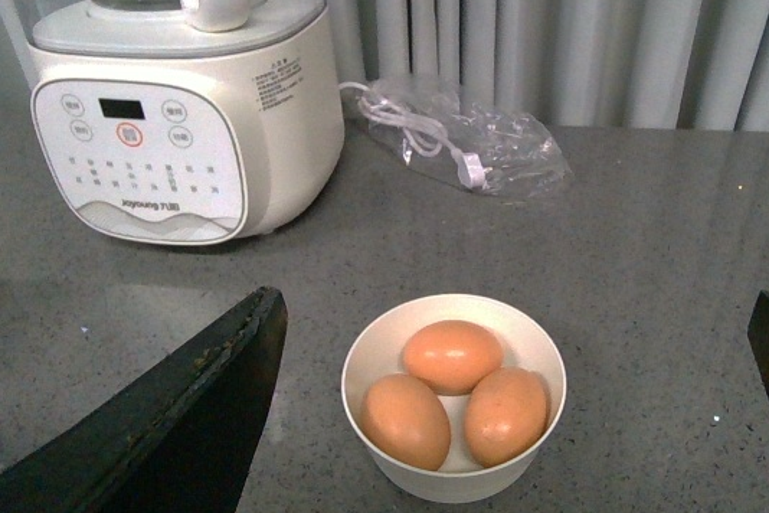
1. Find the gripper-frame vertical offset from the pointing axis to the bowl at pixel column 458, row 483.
Down by 0.181 m.
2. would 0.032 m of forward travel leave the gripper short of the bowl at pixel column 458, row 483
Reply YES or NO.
YES.
